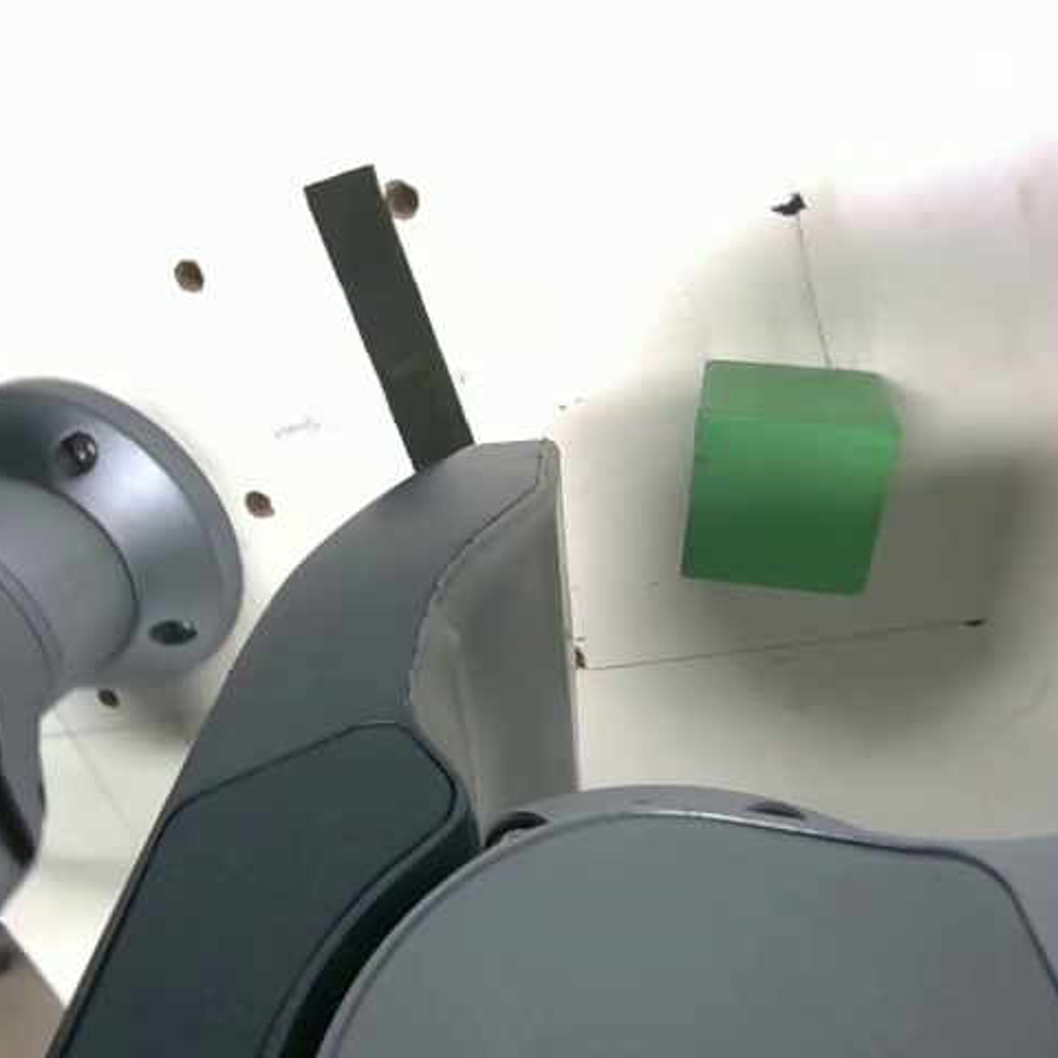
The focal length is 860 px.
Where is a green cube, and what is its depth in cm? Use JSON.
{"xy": [796, 441], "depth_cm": 17.4}
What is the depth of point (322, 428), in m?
0.240
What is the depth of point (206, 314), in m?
0.231
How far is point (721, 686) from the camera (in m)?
0.252
